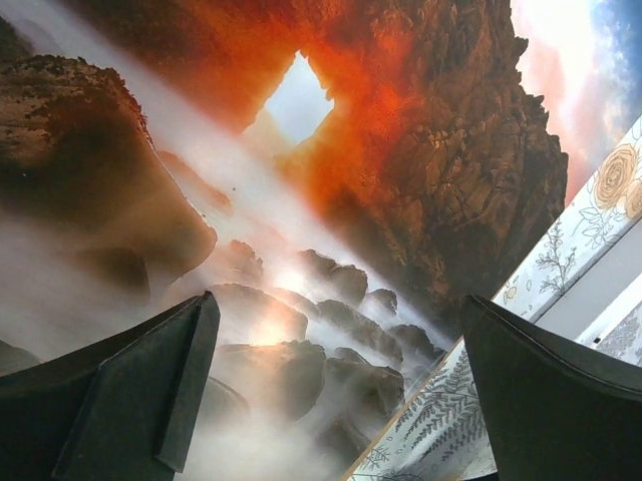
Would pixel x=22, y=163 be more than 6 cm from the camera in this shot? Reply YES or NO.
YES
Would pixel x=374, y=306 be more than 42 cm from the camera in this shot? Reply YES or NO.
NO
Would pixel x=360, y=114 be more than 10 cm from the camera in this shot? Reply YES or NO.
YES
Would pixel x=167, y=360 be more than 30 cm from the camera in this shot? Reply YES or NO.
NO
